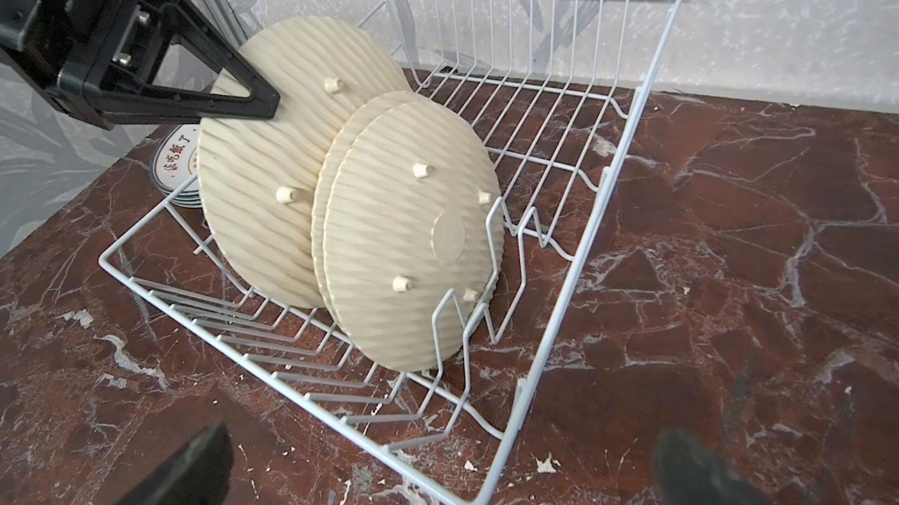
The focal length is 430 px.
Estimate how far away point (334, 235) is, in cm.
25.6
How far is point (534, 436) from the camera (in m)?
0.29
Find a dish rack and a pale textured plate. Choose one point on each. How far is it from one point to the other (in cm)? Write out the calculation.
Dish rack: pixel (538, 56), depth ≈ 58.0 cm
Pale textured plate: pixel (259, 159), depth ≈ 24.1 cm
Gap across the image ≈ 28.6 cm
Depth gap = 58.0 − 24.1 = 33.9 cm
Straight-line distance = √(gap across the image² + depth gap²) = √(28.6² + 33.9²) = 44.4 cm
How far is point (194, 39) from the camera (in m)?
0.23
